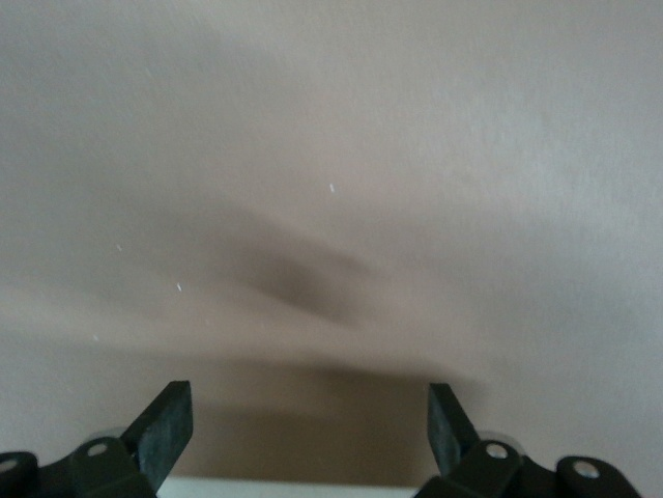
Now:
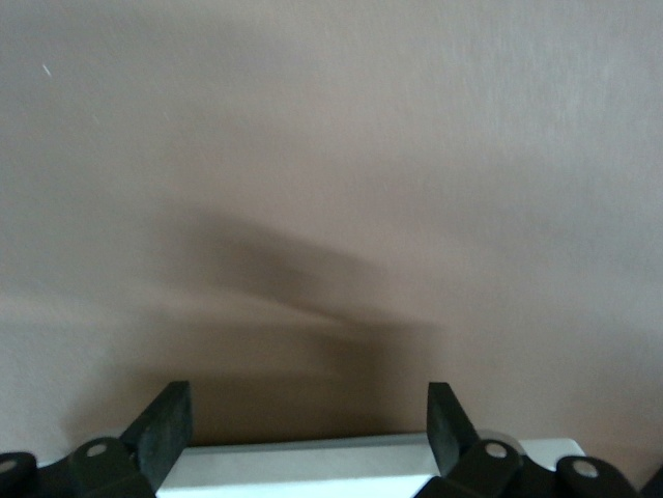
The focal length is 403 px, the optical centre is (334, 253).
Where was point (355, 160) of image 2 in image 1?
[404, 371]
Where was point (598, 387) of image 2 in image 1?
out of view
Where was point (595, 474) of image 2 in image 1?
on the gripper
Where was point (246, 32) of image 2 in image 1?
[336, 283]
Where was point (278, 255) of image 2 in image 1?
[330, 431]
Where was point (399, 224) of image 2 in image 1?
hidden
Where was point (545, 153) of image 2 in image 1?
[551, 379]
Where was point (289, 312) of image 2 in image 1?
[331, 474]
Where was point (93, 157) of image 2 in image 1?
[200, 349]
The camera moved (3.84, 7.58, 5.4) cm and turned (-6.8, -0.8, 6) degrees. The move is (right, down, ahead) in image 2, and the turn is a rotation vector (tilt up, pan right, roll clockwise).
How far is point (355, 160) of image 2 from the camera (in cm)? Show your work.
In image 1: (404, 371)
Lens distortion: small
With the camera's turn undone = (404, 371) rotated by (6.8, 0.8, -6) degrees = (417, 313)
Disparity in y = 313 - 160 = 153 px
Pixels from centre = 313 - 253 = 60 px
Depth = (focal length × move down - pixels from centre × move ahead) / disparity = (403 × 7.58 - 60 × 5.4) / 153 = (3054.74 - 324) / 153 = 2730.74 / 153 = 17.8 cm
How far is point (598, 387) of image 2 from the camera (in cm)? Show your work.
In image 1: out of view, so can't triangulate
Depth by eye ≈ 24.0 cm
